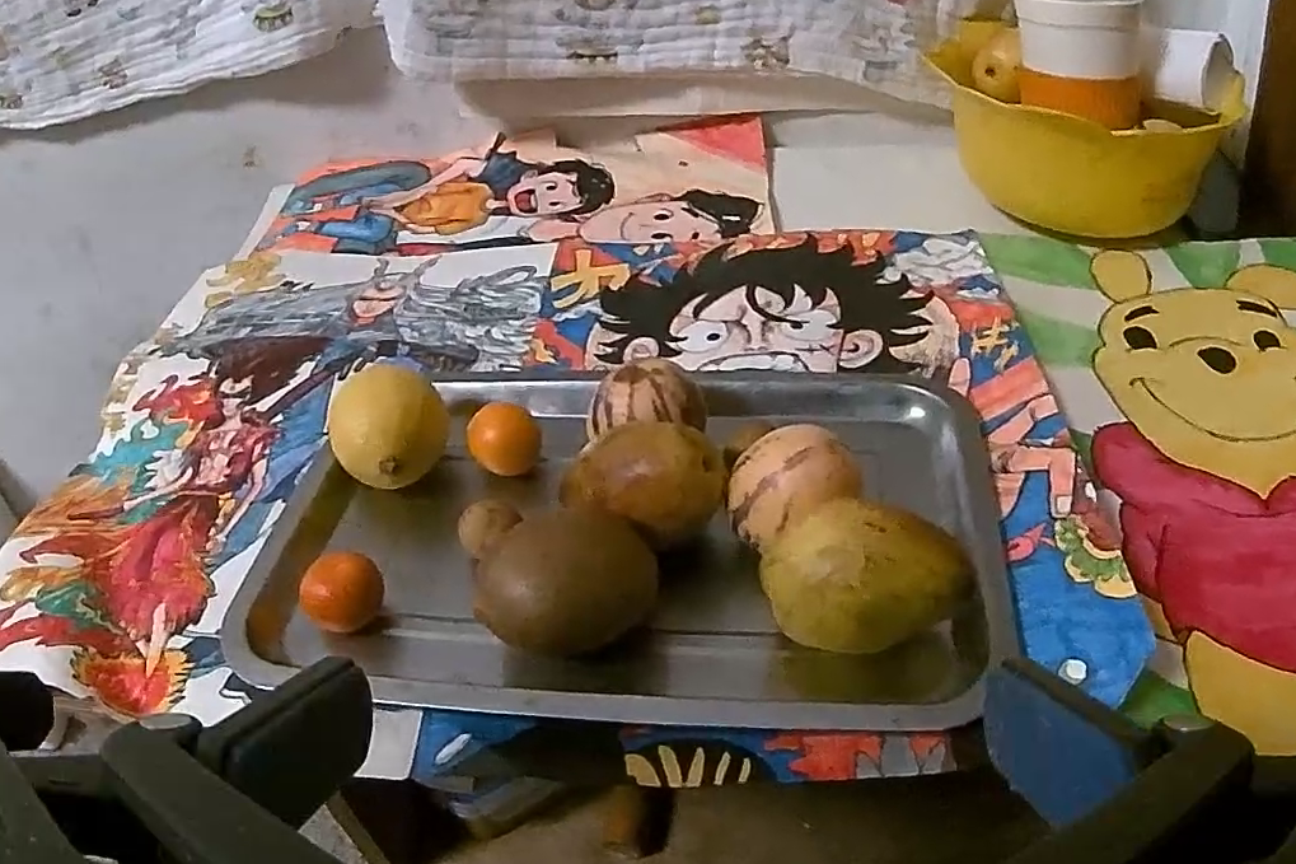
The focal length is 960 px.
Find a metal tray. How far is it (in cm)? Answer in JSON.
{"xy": [712, 661], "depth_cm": 34.0}
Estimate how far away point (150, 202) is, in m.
0.748
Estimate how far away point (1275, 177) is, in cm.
57.0
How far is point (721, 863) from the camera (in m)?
0.584
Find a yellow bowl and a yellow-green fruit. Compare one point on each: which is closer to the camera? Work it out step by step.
Yellow bowl: at (1058, 172), depth ≈ 51.6 cm
Yellow-green fruit: at (854, 574), depth ≈ 30.8 cm
Compare the depths: 30.8 < 51.6
Closer: yellow-green fruit
